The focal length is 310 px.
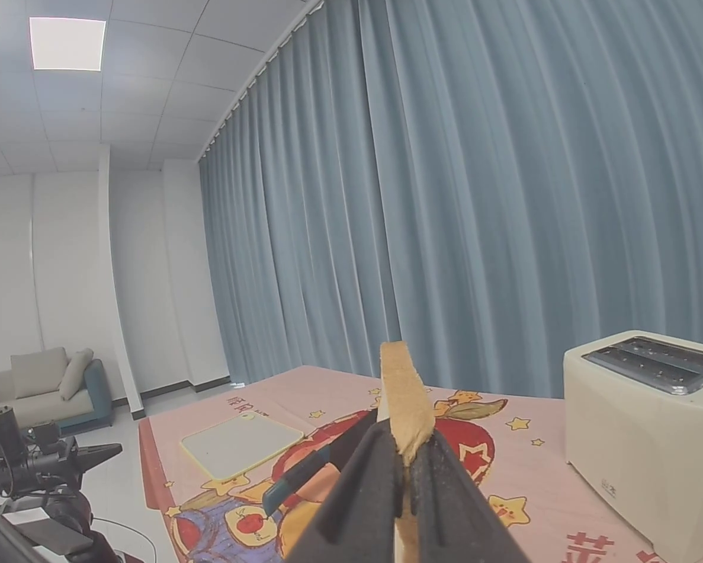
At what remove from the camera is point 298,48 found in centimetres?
182.8

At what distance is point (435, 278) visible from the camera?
1.206 meters

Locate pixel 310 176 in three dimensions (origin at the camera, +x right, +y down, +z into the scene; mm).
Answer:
(-263, -630, 1826)

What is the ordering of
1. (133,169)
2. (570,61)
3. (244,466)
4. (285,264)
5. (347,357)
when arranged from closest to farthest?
(244,466), (570,61), (347,357), (285,264), (133,169)

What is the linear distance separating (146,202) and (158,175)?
16.22 inches

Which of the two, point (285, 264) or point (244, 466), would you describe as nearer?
point (244, 466)

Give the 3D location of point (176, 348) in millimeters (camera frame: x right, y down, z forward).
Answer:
(-2249, 844, 3718)

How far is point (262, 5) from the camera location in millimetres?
1598

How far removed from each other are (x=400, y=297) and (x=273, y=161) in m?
1.480

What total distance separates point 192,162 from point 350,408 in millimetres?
4174

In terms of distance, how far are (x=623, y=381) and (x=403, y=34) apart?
1559 millimetres

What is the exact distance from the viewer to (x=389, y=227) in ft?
4.368

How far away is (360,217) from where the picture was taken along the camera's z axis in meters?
1.493

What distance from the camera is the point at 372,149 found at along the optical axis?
138.1 cm

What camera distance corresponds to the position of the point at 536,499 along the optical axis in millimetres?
268

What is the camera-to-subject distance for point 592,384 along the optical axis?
24.2 cm

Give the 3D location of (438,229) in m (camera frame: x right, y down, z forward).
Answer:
(0.346, -0.209, 1.189)

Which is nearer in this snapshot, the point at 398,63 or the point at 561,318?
the point at 561,318

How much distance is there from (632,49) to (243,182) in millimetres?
2776

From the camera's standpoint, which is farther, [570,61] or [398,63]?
[398,63]

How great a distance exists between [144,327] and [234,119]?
265.4 centimetres

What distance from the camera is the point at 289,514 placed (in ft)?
1.159

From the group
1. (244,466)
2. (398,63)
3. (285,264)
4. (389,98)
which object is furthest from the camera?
(285,264)
